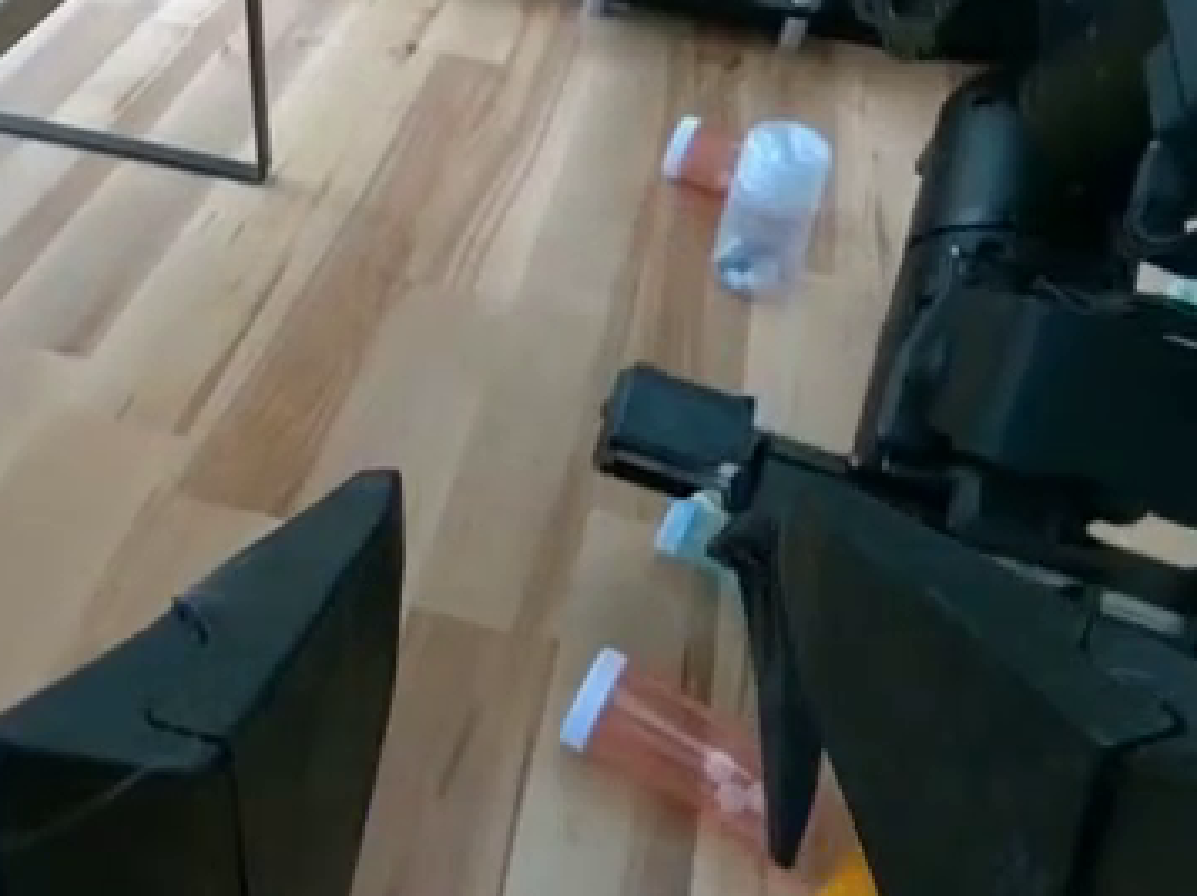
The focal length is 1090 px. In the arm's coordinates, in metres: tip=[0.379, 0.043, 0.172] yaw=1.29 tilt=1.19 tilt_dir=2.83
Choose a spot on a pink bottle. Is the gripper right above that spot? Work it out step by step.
Pink bottle: at (665, 739)
Going straight down, the gripper lands: below the image
Gap right in the image ~ 0.044 m
Gap up in the image ~ 0.075 m
Image right, in the arm's axes = (cos(yaw), sin(yaw)) = (cos(1.29), sin(1.29)) = (0.277, 0.961)
Image up, in the arm's axes = (-sin(yaw), cos(yaw)) = (-0.961, 0.277)
Move = gap right * image right + gap up * image up = 0.044 * (0.277, 0.961) + 0.075 * (-0.961, 0.277) = (-0.060, 0.063) m
Goal = tip + move = (0.379, 0.043) + (-0.060, 0.063) = (0.319, 0.106) m
Distance to move = sqrt((-0.060)**2 + 0.063**2) = 0.087 m
Lined up (within 0.02 m)? 0.087 >= 0.02, so no
